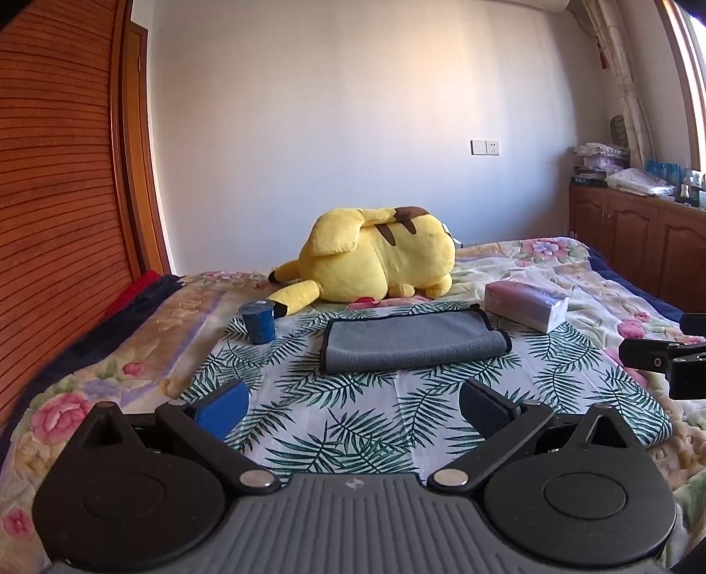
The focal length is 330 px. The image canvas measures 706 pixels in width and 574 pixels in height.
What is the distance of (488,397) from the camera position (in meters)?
0.111

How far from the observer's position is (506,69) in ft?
4.485

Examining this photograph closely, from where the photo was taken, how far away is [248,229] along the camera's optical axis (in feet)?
5.731

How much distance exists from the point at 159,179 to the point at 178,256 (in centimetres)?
50.0

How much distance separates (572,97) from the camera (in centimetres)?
138.0

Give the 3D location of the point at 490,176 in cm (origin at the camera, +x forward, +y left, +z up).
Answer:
(162.1, -74.8, 71.8)

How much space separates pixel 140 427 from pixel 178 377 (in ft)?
1.632

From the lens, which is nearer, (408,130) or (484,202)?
(408,130)

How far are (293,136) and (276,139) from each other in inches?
3.55

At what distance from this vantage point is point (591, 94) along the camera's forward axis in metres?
1.350

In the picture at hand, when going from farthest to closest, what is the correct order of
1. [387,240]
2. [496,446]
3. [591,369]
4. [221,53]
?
[221,53] → [387,240] → [591,369] → [496,446]

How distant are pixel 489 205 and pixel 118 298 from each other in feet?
5.837

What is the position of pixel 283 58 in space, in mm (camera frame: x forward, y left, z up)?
(1372, 396, 1333)

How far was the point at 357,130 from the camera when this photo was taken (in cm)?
154.5

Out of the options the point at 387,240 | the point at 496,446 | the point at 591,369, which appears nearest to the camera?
the point at 496,446

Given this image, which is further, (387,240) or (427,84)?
(427,84)

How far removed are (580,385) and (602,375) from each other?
51mm

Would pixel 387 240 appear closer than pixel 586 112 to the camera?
Yes

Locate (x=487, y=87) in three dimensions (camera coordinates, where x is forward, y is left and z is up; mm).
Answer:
(1422, -730, 1212)

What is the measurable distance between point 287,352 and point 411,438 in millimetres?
282

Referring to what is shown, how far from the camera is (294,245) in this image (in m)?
1.786

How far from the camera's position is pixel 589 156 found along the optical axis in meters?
1.363

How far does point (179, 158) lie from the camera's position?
1564 millimetres
